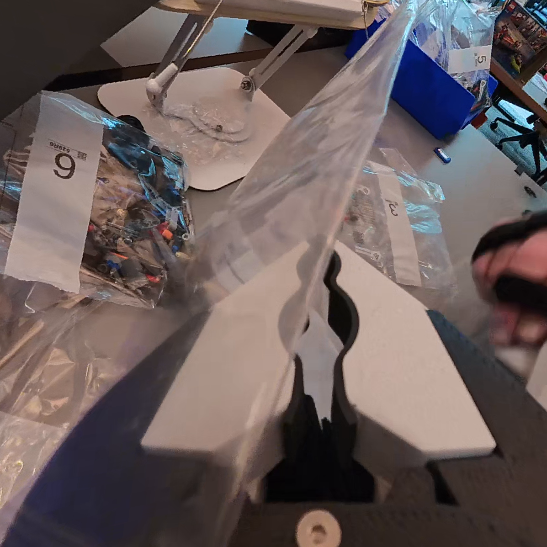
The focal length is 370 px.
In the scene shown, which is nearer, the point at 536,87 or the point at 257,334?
the point at 257,334

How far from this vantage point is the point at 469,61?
67.1 centimetres

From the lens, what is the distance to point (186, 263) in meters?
0.33

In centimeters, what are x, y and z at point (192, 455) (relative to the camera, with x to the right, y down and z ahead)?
(-1.3, 3.1, 6.4)

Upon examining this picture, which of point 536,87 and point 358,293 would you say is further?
point 536,87

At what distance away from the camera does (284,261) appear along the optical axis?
111 millimetres

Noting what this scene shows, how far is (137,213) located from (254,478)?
0.29 metres

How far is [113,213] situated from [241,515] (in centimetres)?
29.3

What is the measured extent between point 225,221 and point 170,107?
0.956 ft

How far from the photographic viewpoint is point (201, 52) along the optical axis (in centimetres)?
54.9

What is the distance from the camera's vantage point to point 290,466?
0.908 ft

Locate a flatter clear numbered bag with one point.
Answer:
(400,220)

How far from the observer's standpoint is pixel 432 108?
0.69 metres

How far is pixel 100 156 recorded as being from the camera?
307 millimetres

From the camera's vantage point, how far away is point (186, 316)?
0.31 m

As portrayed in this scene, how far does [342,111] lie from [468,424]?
0.10 meters

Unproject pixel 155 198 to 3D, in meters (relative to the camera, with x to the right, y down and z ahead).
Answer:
(-0.101, -0.066, 0.345)
